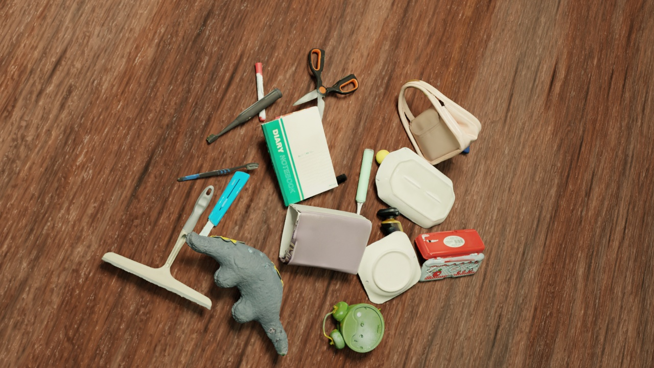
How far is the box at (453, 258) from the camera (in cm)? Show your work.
Opposite edges: (419, 251), (484, 244)
Real size across the line of sight ≈ 18.3 cm
Apparent size = √((484 − 419)² + (251 − 244)²) = 65 px
Focal length ≈ 470 px
Distance from the camera = focal length × real size / apparent size = 470 × 18.3 / 65 = 132.3 cm
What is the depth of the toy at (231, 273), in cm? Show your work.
Opposite edges: (211, 236), (285, 355)
Real size across the line of sight ≈ 31.4 cm
Apparent size = √((285 − 211)² + (355 − 236)²) = 140 px
Distance from the camera = focal length × real size / apparent size = 470 × 31.4 / 140 = 105.4 cm
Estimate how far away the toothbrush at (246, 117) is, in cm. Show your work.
Opposite edges: (207, 142), (280, 91)
Real size across the line of sight ≈ 21.4 cm
Apparent size = √((280 − 207)² + (142 − 91)²) = 89 px
Distance from the camera = focal length × real size / apparent size = 470 × 21.4 / 89 = 113.0 cm
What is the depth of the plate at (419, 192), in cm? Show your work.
Opposite edges: (381, 163), (450, 212)
Real size across the line of sight ≈ 22.9 cm
Apparent size = √((450 − 381)² + (212 − 163)²) = 85 px
Distance from the camera = focal length × real size / apparent size = 470 × 22.9 / 85 = 126.6 cm
